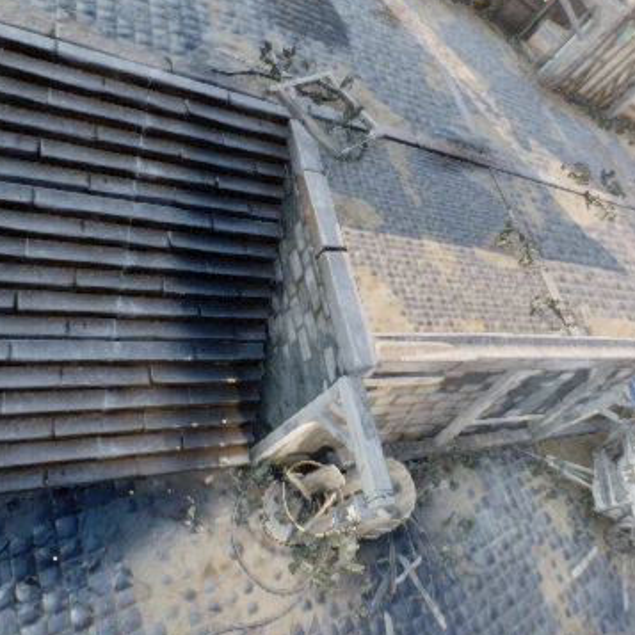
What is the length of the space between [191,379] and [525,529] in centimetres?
737

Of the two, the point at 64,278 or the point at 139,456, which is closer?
the point at 64,278

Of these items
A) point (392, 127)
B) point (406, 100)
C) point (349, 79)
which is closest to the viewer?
point (349, 79)

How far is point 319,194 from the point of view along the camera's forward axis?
8.03 m

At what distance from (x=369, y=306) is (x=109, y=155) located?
3911 millimetres

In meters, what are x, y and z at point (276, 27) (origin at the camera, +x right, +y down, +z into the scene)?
(-0.73, -5.22, 9.65)

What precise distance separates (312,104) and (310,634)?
25.5 ft

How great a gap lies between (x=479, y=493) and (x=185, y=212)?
7.69 meters

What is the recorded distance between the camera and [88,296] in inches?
299

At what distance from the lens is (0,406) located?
23.8 ft

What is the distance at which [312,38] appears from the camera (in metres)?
10.1

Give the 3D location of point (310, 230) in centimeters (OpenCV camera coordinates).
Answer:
(-8, -126, 792)

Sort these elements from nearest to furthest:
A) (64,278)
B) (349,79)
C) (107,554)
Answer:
(64,278), (107,554), (349,79)

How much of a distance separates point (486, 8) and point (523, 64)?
228cm

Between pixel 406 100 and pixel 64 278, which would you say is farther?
pixel 406 100

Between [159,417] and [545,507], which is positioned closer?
[159,417]

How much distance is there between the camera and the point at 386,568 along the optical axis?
9.66 m

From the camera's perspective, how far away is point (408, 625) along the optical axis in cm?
941

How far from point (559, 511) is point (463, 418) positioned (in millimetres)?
3893

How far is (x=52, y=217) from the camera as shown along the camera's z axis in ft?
23.6

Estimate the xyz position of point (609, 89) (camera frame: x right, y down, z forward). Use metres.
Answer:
(9.16, -7.13, 16.34)

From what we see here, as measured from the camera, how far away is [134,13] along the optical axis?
25.8 feet

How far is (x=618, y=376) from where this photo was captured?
11686 millimetres
